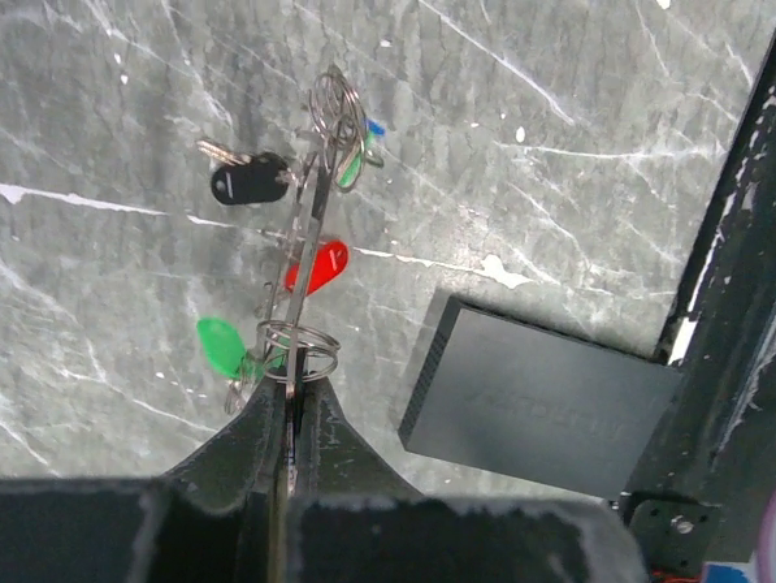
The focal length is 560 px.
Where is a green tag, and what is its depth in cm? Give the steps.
Position in the image: (222, 344)
Opposite edges: (209, 319), (238, 376)
Apparent size = sqrt((238 - 209)^2 + (376 - 319)^2) = 64 px
Physical size ≈ 4.0 cm
Distance from the camera = focal length * physical size / apparent size = 560 * 4.0 / 64 = 35.0 cm
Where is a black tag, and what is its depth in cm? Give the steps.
Position in the image: (245, 182)
Opposite edges: (210, 182), (279, 176)
Apparent size = sqrt((279 - 210)^2 + (182 - 176)^2) = 69 px
Physical size ≈ 4.0 cm
Distance from the camera = focal length * physical size / apparent size = 560 * 4.0 / 69 = 32.5 cm
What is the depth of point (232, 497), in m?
0.070
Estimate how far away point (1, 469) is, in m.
0.365
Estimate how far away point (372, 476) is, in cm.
8.0
